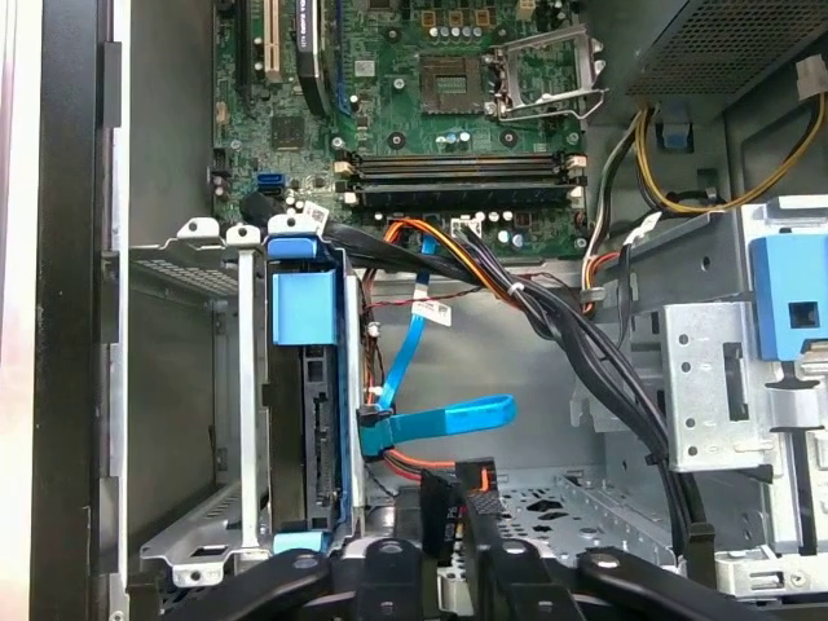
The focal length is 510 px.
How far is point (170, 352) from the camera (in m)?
0.270
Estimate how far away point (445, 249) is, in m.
0.289
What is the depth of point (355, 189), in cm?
32.2
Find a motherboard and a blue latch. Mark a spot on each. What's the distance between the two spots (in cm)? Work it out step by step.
Motherboard: at (375, 110), depth ≈ 34.4 cm
Blue latch: at (487, 413), depth ≈ 20.8 cm
Difference in the image plane ≈ 18.6 cm
Depth difference = 34.4 - 20.8 = 13.6 cm
Total distance = √(difference in the image plane² + depth difference²) = √(18.6² + 13.6²) = 23.0 cm
